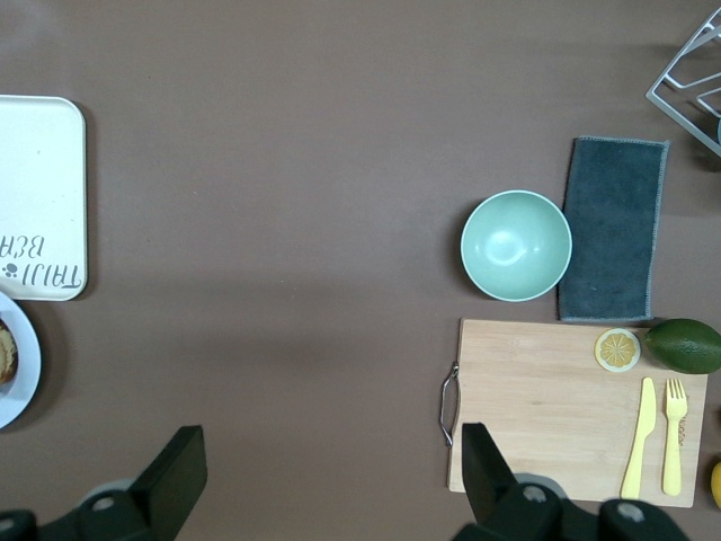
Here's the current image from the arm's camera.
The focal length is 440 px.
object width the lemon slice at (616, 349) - 0.059 meters
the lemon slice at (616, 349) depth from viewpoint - 0.566 meters
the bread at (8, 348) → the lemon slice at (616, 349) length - 0.795 meters
